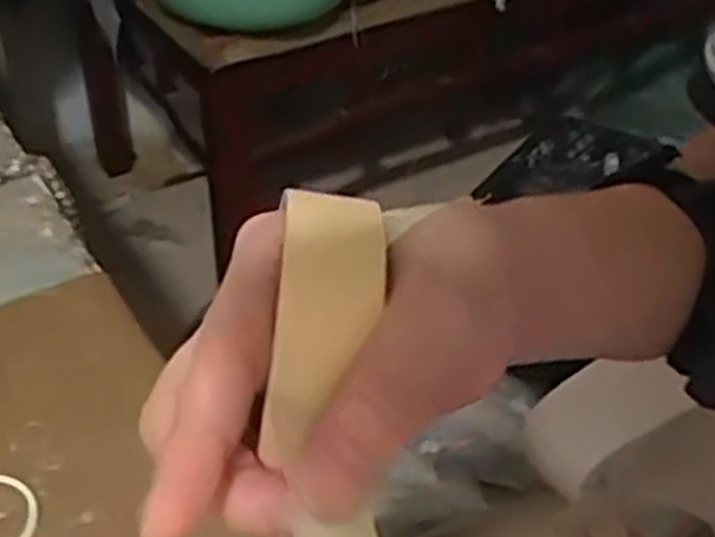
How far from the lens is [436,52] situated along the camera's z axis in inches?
51.37

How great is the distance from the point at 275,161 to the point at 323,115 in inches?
3.48

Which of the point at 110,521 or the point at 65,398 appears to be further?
the point at 65,398

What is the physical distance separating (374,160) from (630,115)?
590mm

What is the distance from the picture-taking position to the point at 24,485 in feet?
1.09

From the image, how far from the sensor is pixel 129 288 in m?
1.58

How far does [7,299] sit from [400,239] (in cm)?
23.7

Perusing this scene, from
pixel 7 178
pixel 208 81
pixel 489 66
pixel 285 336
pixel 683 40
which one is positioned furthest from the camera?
pixel 683 40

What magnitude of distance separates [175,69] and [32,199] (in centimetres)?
84.4

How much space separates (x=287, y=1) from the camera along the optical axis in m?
1.11

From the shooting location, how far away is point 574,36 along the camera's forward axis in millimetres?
1449

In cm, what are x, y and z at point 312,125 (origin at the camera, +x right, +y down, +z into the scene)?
(-6.0, -19.0, 125.7)

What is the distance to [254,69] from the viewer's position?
3.747 ft

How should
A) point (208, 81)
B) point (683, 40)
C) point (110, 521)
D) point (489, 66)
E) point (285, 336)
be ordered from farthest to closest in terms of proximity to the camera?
point (683, 40)
point (489, 66)
point (208, 81)
point (110, 521)
point (285, 336)

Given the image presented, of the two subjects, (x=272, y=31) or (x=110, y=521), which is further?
(x=272, y=31)

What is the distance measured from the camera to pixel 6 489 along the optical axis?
0.33 m

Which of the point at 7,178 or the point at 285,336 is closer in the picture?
the point at 285,336

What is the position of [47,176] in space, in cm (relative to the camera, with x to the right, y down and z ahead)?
(-16.5, -4.9, 49.4)

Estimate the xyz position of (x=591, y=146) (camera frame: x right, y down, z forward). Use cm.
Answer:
(37.6, -19.8, 155.1)

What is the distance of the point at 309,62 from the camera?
1.17 meters

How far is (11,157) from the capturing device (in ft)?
1.63

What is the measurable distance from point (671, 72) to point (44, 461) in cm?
185.8

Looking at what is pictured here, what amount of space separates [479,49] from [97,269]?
3.323 ft
